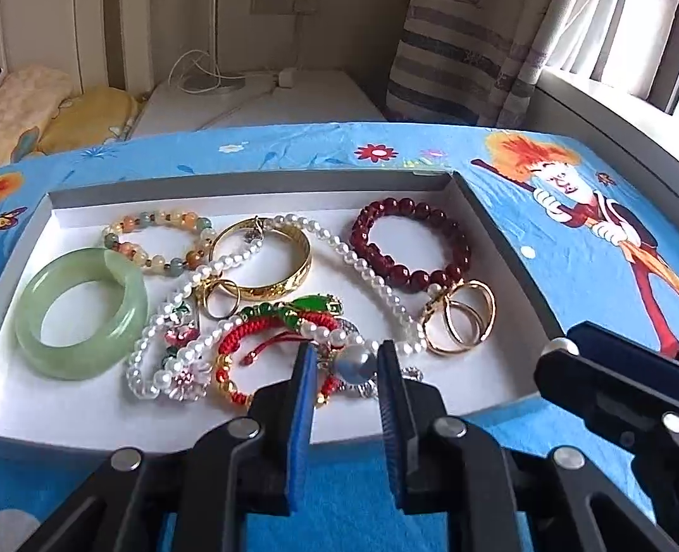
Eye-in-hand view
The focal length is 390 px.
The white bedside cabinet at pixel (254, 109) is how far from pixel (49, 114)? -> Approximately 49.2 cm
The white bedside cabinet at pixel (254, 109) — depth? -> Approximately 73.2 cm
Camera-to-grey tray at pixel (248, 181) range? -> Approximately 23.9 cm
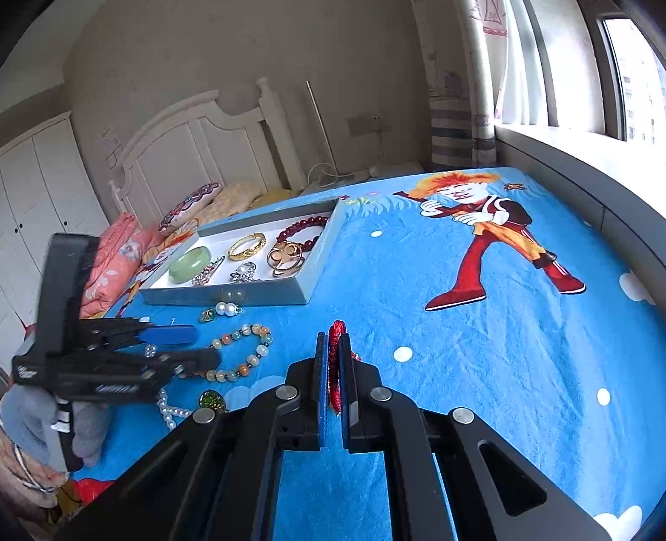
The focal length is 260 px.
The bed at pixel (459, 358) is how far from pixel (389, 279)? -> Approximately 10.2 cm
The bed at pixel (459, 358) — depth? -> Approximately 14.9 cm
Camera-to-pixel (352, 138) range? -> Approximately 105.1 cm
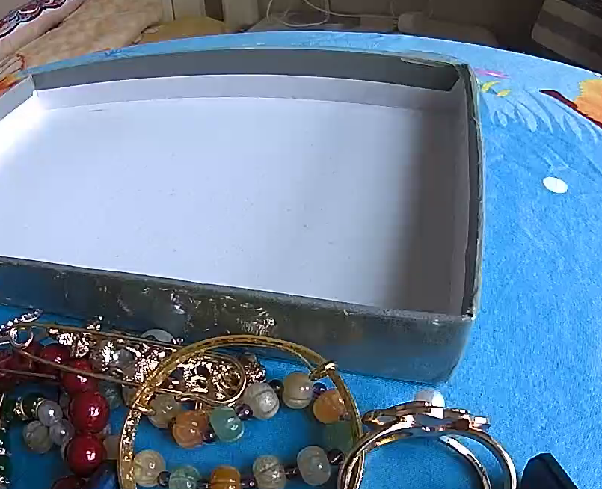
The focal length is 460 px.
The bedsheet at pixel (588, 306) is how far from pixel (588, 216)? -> Approximately 5.7 cm
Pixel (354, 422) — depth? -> Approximately 10.4 cm
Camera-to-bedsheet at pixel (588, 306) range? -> Approximately 14.1 cm
